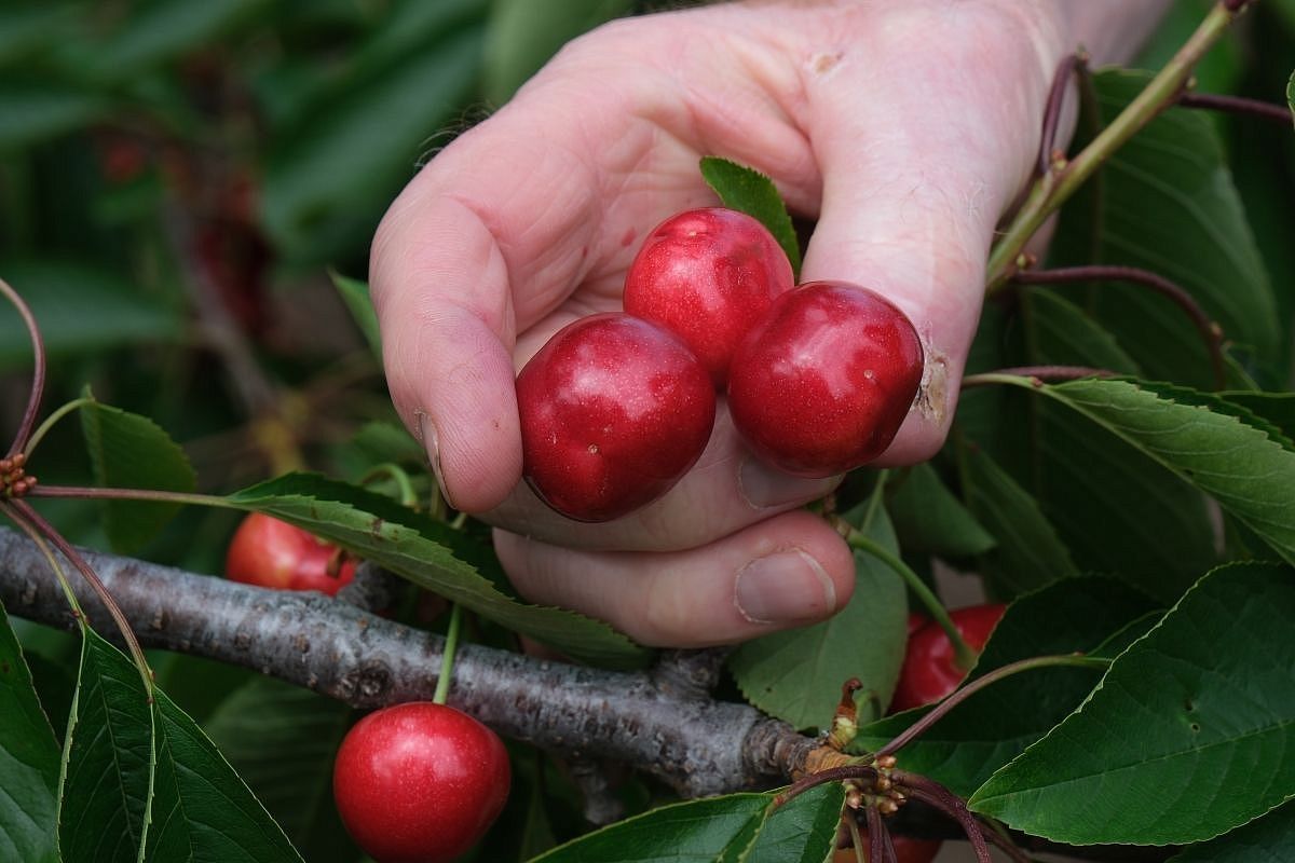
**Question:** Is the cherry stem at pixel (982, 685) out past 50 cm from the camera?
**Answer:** no

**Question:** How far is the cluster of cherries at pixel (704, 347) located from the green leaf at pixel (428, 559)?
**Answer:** ~4.4 cm

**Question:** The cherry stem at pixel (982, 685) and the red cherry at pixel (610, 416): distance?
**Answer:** ~6.1 cm

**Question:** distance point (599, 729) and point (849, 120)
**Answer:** ~9.9 cm

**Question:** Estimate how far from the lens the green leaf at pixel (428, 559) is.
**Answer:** ~25.8 cm

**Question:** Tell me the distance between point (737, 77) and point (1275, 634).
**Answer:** ~12.4 cm

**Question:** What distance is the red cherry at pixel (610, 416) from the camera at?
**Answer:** ~24.1 cm

